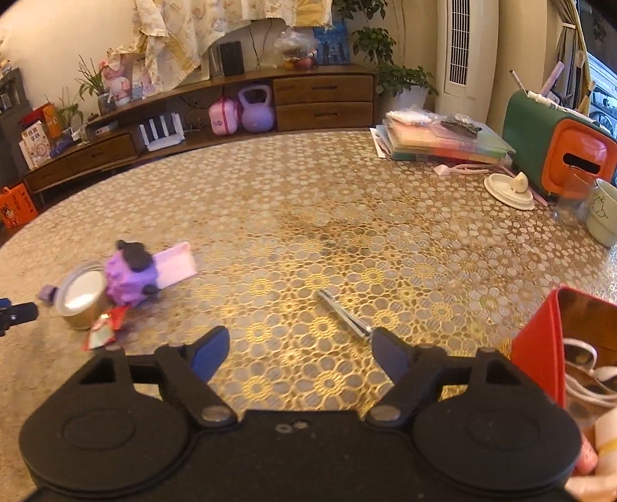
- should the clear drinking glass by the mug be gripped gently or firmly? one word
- Gently
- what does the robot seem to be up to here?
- It looks like it's about to pick up the small item lying between its open jaws.
- Is distance camera to the spot at (509, 189) smaller than 80cm? Write 1 for yes and 0 for no.
- 1
- What is the distance between the camera and the point at (305, 45)? (in centimetres) Answer in a sentence.
- From where the picture was taken, the point at (305, 45) is about 116.5cm away.
- What's the distance to the round table at (347, 216) from the camera position? (in centimetres) Answer in a sentence.
- The round table at (347, 216) is at a depth of 30.7cm.
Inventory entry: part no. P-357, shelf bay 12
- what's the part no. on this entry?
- P-357
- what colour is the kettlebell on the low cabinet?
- Light purple
